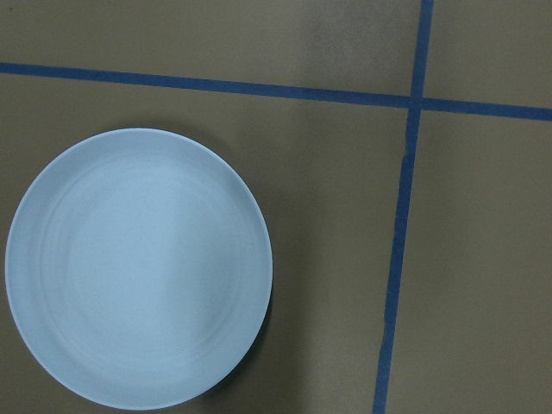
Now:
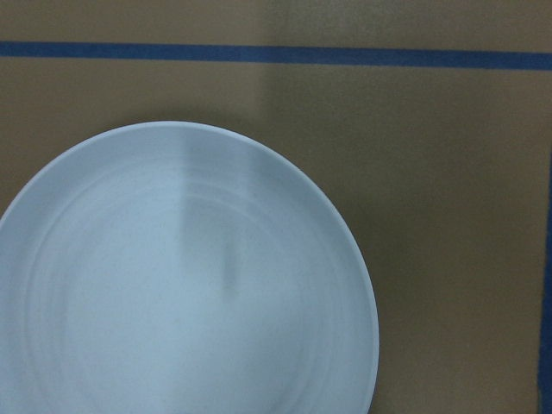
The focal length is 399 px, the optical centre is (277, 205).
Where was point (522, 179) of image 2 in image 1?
[380, 180]
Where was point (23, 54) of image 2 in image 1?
[48, 75]
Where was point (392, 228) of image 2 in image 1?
[294, 209]
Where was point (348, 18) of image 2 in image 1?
[273, 66]
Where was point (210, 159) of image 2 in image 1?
[173, 155]
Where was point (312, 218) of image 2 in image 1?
[238, 198]
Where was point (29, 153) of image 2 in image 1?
[48, 144]
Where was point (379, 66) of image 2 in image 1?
[291, 99]
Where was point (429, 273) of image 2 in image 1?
[317, 240]
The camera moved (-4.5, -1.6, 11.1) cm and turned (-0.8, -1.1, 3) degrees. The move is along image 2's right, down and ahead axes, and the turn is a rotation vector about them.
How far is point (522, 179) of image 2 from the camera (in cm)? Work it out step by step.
Match in image 1: (380, 180)
Lens distortion: small
With the camera's turn undone = (380, 180) rotated by (0.8, 1.1, -3) degrees = (387, 169)
Parallax in x = 387 - 522 = -135 px
Pixels from centre = 387 - 277 = 110 px
Depth = (focal length * move right - pixels from centre * move ahead) / parallax = (399 * (-4.5) - 110 * 11.1) / (-135) = (-1795.5 - 1221) / (-135) = -3016.5 / (-135) = 22.3 cm
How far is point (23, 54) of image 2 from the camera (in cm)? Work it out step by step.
Match in image 1: (48, 75)
Lens distortion: small
With the camera's turn undone = (48, 75) rotated by (0.8, 1.1, -3) degrees = (51, 82)
Parallax in x = 51 - 23 = 28 px
Pixels from centre = 51 - 277 = -226 px
Depth = (focal length * move right - pixels from centre * move ahead) / parallax = (399 * (-4.5) - (-226) * 11.1) / 28 = (-1795.5 - (-2508.6)) / 28 = 713.1 / 28 = 25.5 cm
